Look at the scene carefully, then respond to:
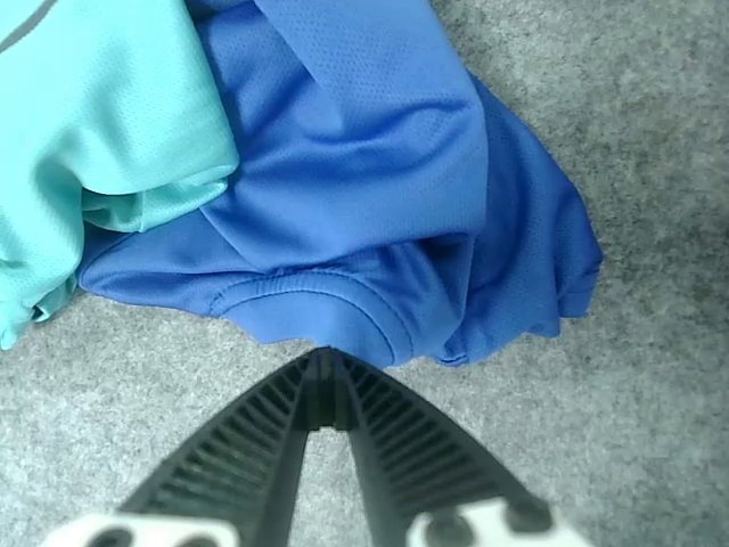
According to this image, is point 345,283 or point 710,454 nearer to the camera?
point 345,283

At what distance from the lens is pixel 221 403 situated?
219 millimetres

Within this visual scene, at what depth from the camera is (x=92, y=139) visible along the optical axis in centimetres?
15.2

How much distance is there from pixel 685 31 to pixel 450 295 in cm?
12.7

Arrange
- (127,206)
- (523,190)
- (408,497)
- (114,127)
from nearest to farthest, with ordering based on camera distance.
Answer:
1. (408,497)
2. (114,127)
3. (523,190)
4. (127,206)

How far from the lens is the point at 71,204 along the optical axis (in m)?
0.177

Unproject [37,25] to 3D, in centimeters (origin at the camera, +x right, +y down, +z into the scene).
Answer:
(-9.1, -7.0, 14.3)

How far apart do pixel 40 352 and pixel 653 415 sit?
0.257 meters

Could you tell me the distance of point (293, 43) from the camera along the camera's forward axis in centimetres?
14.1

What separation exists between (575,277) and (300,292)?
0.096 m

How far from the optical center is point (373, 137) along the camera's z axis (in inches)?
6.49

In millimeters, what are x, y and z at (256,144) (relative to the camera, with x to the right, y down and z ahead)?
(-38, -47, 185)

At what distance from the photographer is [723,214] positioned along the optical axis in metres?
0.184

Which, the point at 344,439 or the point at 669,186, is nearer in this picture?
the point at 669,186

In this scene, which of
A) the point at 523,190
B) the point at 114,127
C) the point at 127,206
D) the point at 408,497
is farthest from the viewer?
the point at 127,206

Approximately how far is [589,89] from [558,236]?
0.058m

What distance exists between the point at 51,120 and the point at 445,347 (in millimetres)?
145

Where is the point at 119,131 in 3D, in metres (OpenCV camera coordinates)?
(-0.072, -0.042, 0.152)

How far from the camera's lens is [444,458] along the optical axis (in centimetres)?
8.9

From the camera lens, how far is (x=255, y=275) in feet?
0.651

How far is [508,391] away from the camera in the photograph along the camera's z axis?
0.200 metres

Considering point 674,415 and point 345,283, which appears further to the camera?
point 674,415

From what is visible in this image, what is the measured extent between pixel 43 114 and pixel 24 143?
0.038 ft
